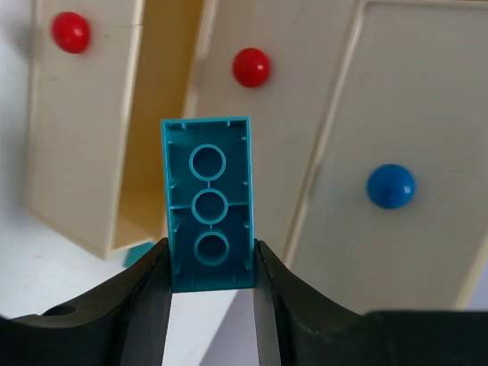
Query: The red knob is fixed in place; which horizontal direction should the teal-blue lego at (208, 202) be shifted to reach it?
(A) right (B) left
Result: (B)
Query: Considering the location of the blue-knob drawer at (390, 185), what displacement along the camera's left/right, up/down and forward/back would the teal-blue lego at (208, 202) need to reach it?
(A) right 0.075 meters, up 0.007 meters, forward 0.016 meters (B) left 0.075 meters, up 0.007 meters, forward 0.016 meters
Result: (A)
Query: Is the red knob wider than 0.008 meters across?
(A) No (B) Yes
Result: (B)
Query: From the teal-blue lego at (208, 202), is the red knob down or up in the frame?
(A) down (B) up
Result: (B)
